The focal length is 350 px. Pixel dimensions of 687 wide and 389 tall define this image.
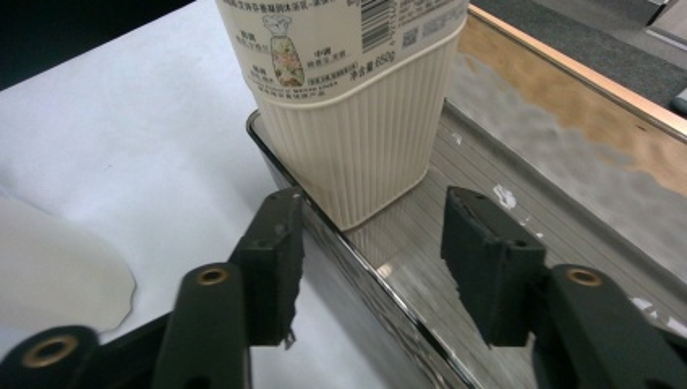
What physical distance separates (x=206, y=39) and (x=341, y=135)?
0.865 ft

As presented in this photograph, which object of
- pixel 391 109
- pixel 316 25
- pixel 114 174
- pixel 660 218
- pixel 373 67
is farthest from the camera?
pixel 114 174

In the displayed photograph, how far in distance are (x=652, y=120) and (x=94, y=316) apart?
0.306 metres

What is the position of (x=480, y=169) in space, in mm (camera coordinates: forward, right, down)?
(244, 96, -17)

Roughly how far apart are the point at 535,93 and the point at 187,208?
0.781 ft

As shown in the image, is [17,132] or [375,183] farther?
[17,132]

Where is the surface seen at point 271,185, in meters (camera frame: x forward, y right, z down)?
(0.252, -0.051, -0.006)

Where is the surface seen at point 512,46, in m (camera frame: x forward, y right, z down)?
(0.205, 0.099, -0.086)

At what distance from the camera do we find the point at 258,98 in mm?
137

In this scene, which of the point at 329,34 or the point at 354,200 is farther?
the point at 354,200

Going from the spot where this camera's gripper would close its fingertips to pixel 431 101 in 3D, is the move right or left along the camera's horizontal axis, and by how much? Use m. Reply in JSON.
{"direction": "right", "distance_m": 0.034}

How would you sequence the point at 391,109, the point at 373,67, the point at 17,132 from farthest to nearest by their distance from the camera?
the point at 17,132
the point at 391,109
the point at 373,67

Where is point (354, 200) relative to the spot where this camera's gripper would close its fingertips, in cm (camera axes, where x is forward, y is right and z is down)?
(8.5, -0.3, -0.3)

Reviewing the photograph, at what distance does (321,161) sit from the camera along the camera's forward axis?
0.159 meters

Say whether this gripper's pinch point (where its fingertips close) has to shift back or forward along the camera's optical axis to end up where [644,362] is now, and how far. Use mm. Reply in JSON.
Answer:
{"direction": "back", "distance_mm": 64}

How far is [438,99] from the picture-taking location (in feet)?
0.567

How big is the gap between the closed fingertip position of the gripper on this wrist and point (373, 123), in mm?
56

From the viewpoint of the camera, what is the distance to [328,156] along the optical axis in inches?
6.17

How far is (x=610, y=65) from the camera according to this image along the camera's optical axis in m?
1.151

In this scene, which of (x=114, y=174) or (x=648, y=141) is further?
(x=114, y=174)

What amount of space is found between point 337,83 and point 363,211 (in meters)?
0.103

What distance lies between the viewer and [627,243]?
8.29 inches

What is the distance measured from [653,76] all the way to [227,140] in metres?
1.399

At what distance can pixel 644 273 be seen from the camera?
0.202 meters

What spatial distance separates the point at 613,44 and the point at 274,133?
4.888 feet

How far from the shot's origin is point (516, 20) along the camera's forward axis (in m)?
1.300

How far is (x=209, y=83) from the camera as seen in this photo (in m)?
0.309
